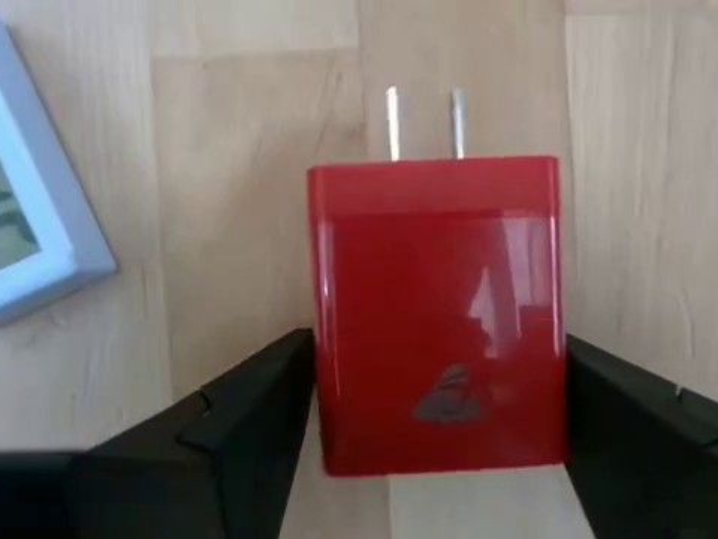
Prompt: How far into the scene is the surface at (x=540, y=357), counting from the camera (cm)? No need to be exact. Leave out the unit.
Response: 8

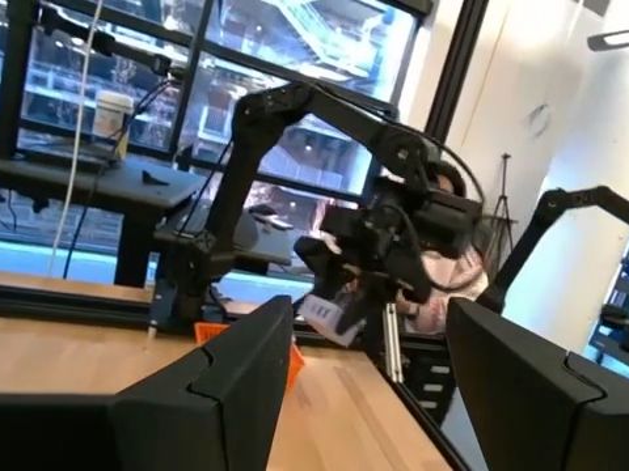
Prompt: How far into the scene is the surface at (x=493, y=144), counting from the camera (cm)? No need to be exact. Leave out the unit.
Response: 339

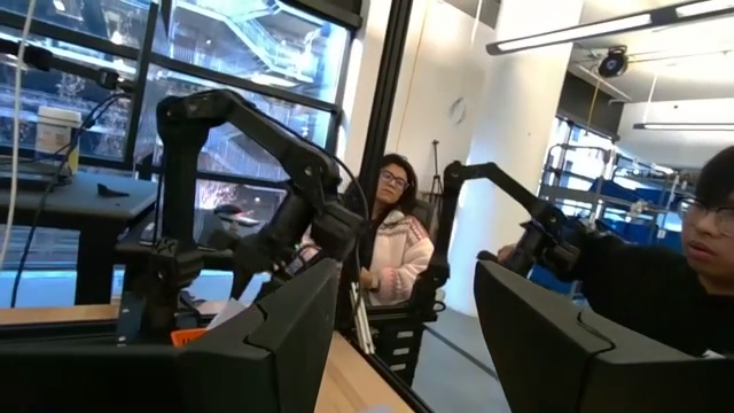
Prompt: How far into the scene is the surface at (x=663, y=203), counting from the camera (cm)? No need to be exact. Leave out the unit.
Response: 420

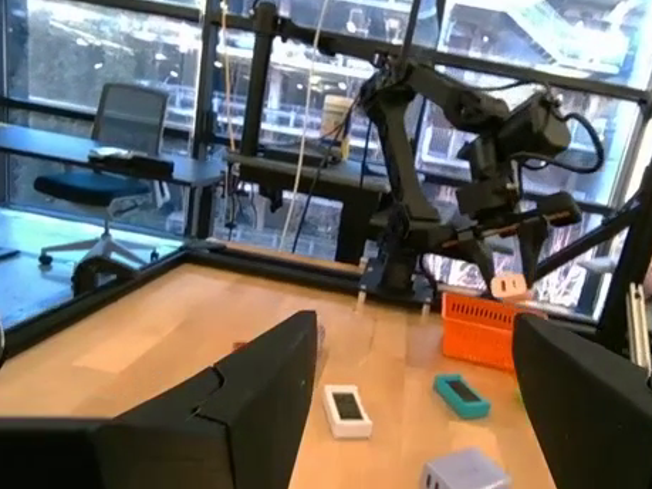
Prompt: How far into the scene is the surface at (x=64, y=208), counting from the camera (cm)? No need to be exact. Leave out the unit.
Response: 377

